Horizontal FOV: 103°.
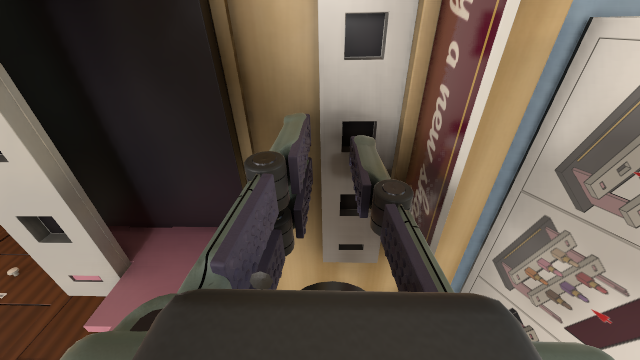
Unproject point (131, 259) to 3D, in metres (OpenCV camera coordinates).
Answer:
(-0.133, 0.056, 0.181)

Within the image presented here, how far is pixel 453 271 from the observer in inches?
9.75

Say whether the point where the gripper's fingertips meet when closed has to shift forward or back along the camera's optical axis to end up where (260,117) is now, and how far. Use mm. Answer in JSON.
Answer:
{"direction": "forward", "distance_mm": 36}

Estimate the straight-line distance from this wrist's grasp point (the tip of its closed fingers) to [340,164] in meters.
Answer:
0.041

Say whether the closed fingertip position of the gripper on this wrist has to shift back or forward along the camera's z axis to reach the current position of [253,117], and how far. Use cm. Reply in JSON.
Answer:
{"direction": "forward", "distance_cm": 3.6}

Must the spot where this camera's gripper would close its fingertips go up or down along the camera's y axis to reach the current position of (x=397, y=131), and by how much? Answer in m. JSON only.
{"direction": "up", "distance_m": 0.023}

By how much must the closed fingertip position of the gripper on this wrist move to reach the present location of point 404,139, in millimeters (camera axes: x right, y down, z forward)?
(45, -17, 20)

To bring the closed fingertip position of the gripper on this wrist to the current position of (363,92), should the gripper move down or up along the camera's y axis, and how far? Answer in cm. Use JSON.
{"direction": "up", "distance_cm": 4.3}

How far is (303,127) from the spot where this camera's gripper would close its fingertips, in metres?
0.025

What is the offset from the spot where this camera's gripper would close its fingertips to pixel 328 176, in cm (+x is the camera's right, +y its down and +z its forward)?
(0.0, 0.5, 4.5)

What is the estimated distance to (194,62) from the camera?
0.138 m

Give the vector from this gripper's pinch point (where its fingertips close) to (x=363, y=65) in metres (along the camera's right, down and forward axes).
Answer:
(0.018, -0.054, 0.005)

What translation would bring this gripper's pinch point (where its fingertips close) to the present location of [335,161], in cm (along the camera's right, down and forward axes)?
(0.5, -0.5, 3.8)

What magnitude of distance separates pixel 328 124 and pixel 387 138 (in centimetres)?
3.8

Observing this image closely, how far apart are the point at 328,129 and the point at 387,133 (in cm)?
3.7

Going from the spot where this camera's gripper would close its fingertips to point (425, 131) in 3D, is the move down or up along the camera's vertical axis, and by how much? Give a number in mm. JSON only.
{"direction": "up", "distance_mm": 19}

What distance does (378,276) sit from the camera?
10.06 inches

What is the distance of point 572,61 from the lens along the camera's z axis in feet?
0.486

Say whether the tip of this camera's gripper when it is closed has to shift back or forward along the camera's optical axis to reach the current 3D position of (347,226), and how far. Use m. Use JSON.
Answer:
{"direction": "forward", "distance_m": 0.071}

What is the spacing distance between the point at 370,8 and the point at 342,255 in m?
0.178
